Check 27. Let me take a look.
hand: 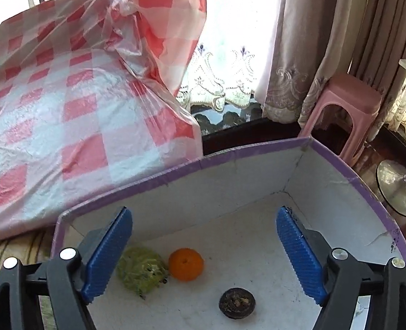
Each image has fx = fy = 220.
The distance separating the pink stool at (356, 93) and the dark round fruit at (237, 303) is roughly 984 millimeters.
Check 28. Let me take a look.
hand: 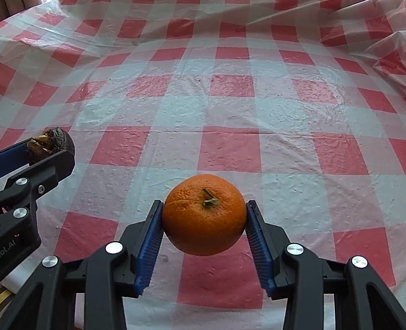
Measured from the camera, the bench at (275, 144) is 206 millimeters away.
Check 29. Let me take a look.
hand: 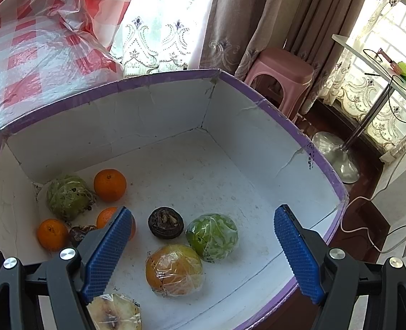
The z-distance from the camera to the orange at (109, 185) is 245 millimeters.
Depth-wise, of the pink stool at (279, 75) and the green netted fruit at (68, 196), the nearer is the green netted fruit.
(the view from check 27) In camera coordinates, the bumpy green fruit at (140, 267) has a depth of 223 millimeters.
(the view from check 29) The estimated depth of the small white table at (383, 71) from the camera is 637 millimeters.
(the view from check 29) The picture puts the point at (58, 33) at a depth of 296 millimeters.
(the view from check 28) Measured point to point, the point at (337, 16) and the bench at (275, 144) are 398 millimeters apart.
